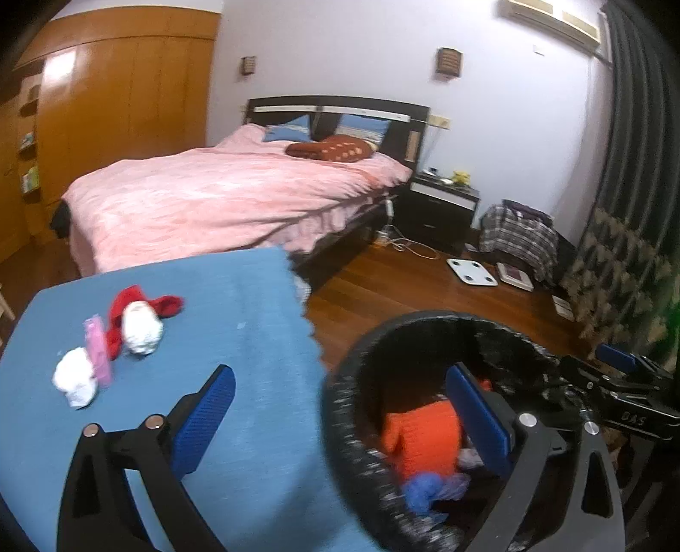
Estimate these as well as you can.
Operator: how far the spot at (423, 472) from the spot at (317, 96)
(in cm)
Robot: 263.5 cm.
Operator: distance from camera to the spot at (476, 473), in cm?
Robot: 25.6 cm.
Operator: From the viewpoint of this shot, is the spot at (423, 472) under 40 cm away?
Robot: Yes.
